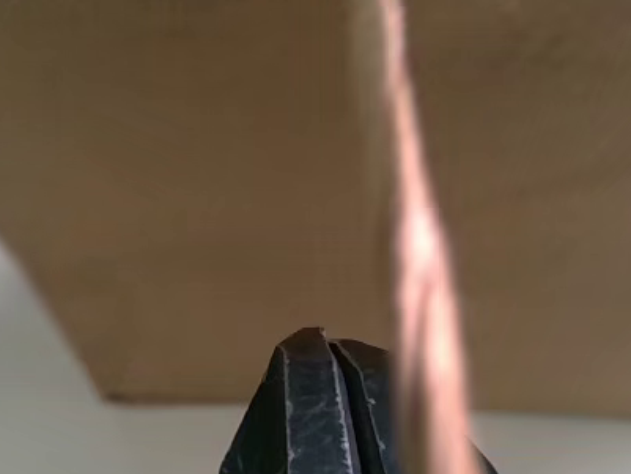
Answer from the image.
Depth to the surface at <515, 145>, please. In millimetres, please. Just the number. Answer: 91
Report the depth value at the surface at <493, 106>. In millimetres, please. Just the number. Answer: 87
farther from camera: the surface at <112, 370> than the surface at <442, 5>? (Y/N) Answer: Y.
Looking at this photo, what's the depth of the surface at <537, 200>? In millimetres, please. Just the number. Answer: 99
